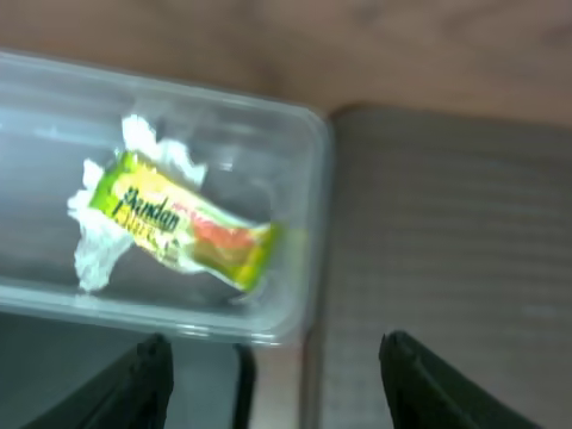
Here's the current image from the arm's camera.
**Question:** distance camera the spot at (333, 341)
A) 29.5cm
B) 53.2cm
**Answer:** A) 29.5cm

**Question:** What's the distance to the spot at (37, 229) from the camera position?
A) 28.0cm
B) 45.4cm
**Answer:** A) 28.0cm

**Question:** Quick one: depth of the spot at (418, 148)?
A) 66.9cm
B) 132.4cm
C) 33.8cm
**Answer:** C) 33.8cm

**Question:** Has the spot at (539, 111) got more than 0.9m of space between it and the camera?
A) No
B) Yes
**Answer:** A) No

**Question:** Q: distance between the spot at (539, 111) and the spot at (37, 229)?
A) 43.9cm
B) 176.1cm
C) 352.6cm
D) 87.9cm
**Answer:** A) 43.9cm

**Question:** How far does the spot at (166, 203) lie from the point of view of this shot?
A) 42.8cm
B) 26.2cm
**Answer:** B) 26.2cm

